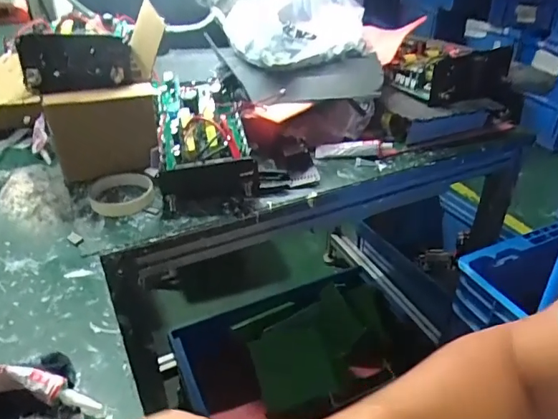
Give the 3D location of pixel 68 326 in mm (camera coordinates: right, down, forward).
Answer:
(-210, 117, 474)

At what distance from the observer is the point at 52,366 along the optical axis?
41.8 cm

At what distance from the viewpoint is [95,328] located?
476 mm

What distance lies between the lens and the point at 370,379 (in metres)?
1.084

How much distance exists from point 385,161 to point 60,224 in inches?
18.96

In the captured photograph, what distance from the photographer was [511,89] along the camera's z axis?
86.3 cm

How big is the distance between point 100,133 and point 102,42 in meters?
0.145

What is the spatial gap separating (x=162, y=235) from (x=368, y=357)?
0.698m

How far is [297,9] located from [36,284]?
636 mm

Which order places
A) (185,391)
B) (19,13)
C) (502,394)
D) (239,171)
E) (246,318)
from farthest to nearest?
(19,13)
(246,318)
(185,391)
(239,171)
(502,394)

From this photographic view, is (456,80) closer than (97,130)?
No

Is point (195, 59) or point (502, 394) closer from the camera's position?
point (502, 394)

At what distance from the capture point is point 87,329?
47.3cm

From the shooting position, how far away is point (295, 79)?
770mm

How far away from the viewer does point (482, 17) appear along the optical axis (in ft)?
8.434

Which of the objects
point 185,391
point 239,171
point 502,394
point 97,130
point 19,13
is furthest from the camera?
point 19,13

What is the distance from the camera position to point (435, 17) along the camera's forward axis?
8.052ft

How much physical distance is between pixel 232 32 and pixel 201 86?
38.3 centimetres

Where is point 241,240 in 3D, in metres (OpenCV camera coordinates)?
(-0.053, 0.043, 0.662)

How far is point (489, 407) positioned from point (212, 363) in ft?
2.600

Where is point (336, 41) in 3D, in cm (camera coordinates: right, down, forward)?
(11.9, -34.9, 98.9)

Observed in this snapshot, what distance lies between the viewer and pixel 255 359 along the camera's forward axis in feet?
3.545

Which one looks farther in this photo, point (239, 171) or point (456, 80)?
point (456, 80)
